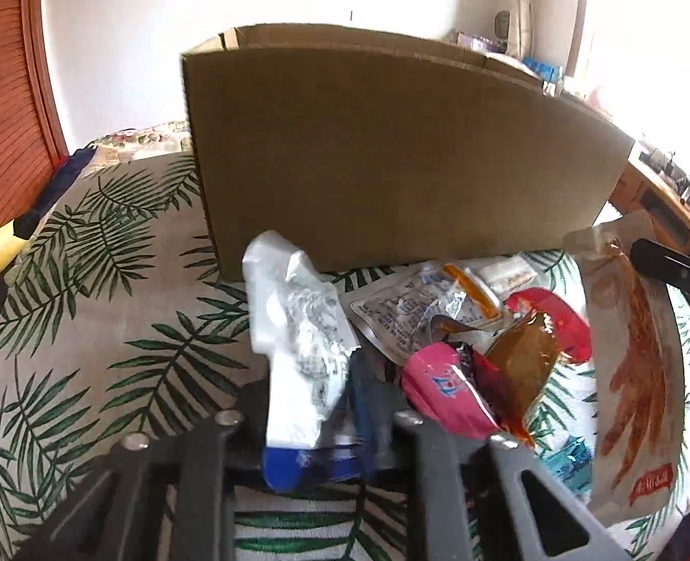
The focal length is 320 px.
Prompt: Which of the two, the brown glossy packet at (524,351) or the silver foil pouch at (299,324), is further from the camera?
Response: The brown glossy packet is farther.

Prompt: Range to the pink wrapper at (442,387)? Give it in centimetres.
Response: That's 11.0 cm.

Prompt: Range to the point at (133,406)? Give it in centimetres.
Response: Roughly 11.4 cm.

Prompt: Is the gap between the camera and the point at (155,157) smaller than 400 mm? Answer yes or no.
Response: yes

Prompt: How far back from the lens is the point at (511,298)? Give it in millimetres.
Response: The point at (511,298) sits about 162 mm away.

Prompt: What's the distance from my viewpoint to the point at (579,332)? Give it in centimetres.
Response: I'd say 13.6 cm.

